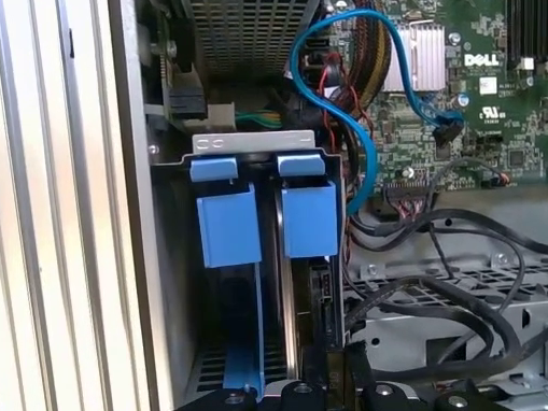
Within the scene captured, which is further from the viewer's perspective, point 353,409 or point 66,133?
point 66,133

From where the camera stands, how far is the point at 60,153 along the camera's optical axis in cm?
29.5

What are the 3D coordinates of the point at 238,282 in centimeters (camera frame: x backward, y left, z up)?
(-29.5, 2.4, -5.4)

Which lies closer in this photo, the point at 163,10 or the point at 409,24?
the point at 163,10

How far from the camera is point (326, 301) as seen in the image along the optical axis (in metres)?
0.17

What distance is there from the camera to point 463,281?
28.7 cm

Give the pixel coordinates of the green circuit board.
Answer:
(492,98)

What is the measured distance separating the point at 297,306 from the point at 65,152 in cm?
21.1

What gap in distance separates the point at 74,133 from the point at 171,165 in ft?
0.59

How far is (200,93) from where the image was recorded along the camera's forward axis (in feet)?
0.57

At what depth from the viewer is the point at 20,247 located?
294 mm

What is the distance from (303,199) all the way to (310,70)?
0.463 ft

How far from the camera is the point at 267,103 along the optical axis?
284mm

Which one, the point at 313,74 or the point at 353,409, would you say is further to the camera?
the point at 313,74

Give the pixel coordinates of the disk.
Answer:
[308, 217]

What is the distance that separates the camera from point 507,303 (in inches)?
9.07

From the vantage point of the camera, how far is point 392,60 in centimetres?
29.2

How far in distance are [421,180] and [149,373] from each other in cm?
22.9

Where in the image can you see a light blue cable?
(296, 58)

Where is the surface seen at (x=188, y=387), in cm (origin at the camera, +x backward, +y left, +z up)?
(-20.3, 4.1, -8.8)
